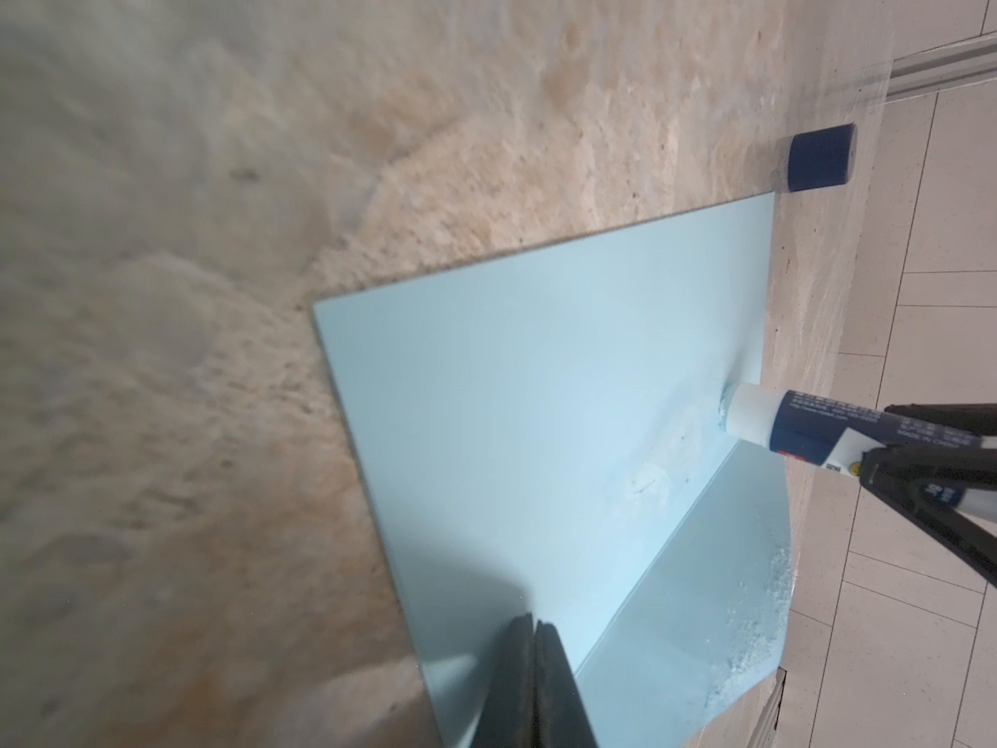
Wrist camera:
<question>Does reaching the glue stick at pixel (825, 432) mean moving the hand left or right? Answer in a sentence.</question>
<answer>From the hand's current position, the glue stick at pixel (825, 432) is to the right.</answer>
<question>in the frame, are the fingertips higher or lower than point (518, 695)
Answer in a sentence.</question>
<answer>The fingertips are higher in the frame.</answer>
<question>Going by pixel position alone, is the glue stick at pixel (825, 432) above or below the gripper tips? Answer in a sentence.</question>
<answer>In the picture, the glue stick at pixel (825, 432) is above the gripper tips.</answer>
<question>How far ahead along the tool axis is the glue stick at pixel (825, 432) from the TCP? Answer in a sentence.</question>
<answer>Projected onto the approach axis, the distance from the fingertips to the glue stick at pixel (825, 432) comes to 7.2cm.</answer>
